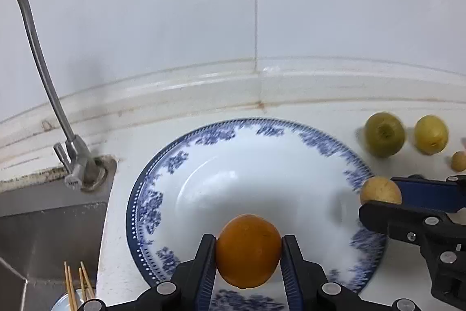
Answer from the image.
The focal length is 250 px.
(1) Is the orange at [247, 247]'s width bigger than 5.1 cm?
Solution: nope
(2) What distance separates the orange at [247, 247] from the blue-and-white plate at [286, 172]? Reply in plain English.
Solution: About 13.8 cm.
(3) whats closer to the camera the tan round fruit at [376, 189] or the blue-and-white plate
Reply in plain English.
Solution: Pretty sure it's the tan round fruit.
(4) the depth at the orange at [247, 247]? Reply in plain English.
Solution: I'd say 10.2 cm.
